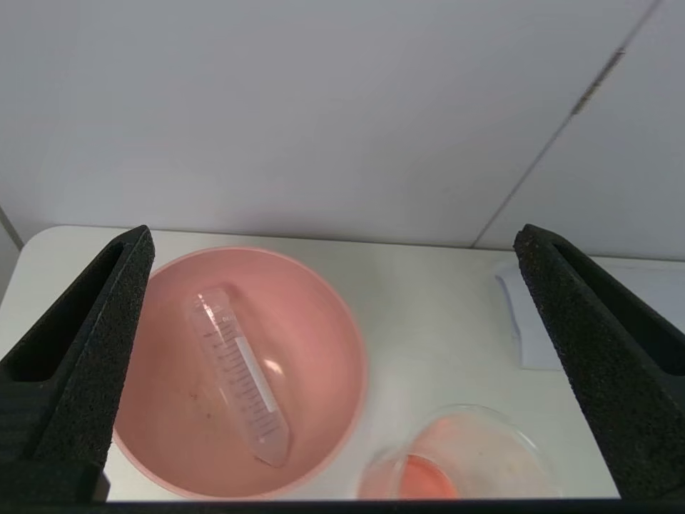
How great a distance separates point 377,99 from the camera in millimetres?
290

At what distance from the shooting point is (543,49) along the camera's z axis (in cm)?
27.4

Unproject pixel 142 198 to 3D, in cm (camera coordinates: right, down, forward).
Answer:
(-15.4, -4.5, 34.1)

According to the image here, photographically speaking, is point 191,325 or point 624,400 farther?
point 191,325

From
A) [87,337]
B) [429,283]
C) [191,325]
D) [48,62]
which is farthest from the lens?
[429,283]

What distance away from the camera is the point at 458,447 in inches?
10.76

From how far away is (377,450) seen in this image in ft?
1.04

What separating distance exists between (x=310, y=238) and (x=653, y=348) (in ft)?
1.08

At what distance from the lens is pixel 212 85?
0.876ft

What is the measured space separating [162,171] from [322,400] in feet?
0.64

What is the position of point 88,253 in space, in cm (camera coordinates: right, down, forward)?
(-20.4, -0.3, 35.1)

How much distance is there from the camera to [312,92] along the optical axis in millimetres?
279

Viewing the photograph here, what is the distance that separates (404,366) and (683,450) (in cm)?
29.1

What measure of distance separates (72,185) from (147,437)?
19.1cm

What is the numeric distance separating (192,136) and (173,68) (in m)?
0.05

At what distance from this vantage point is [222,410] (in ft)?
1.00

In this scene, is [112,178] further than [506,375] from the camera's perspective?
No

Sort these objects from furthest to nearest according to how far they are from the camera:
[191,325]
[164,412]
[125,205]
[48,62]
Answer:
[125,205]
[191,325]
[164,412]
[48,62]

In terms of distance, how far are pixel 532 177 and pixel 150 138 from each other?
28.3 centimetres

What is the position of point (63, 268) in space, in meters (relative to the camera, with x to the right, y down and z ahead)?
(-0.218, 0.009, 0.340)

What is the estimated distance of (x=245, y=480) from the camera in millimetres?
267

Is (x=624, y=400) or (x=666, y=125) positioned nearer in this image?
(x=624, y=400)

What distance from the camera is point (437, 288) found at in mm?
401
